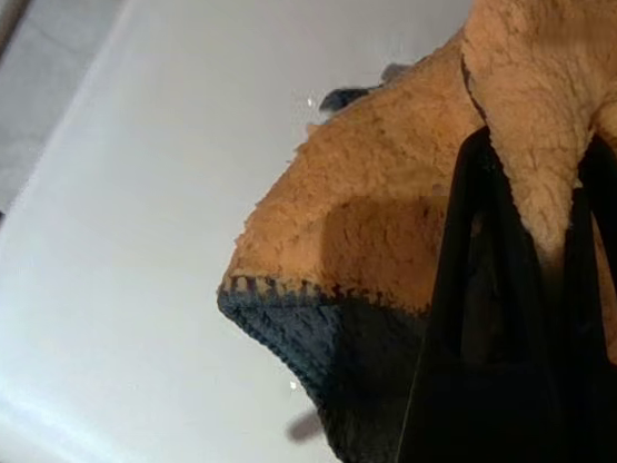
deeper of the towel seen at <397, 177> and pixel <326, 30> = pixel <326, 30>
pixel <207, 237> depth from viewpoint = 22.5 centimetres
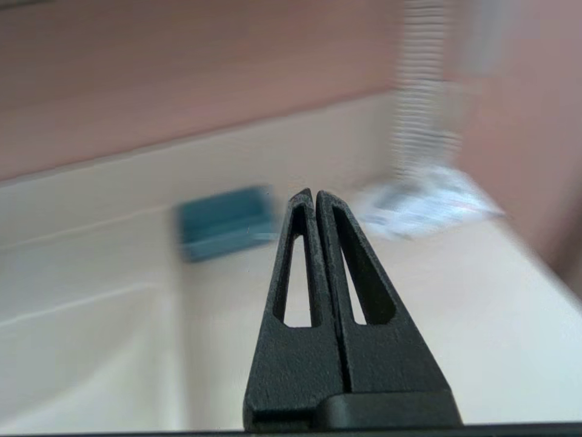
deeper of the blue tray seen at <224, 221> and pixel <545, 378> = the blue tray seen at <224, 221>
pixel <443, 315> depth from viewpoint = 41.0 centimetres
